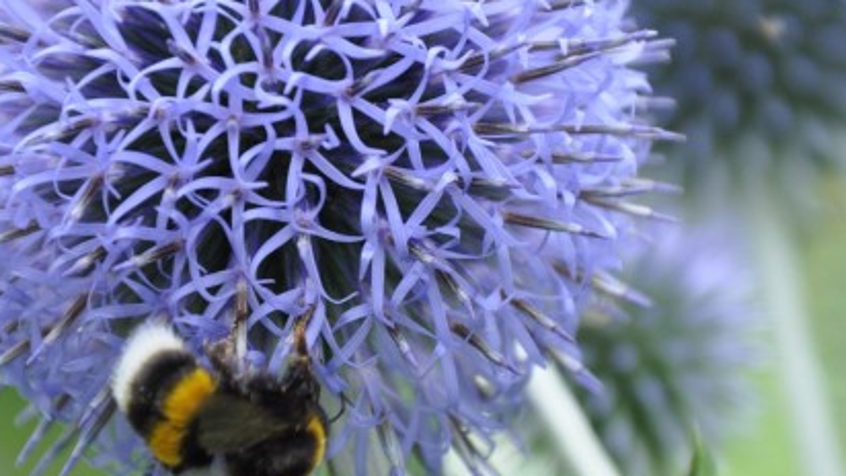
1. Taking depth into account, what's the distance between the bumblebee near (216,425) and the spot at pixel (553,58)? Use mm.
38 mm.
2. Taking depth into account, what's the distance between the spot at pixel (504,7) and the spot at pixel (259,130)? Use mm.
21 mm.
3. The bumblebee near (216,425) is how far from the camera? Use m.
0.213 m.
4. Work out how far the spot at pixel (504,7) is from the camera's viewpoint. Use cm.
21.5 cm.
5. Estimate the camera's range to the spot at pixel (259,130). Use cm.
21.2 cm.
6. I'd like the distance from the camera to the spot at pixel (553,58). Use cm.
21.7 cm.
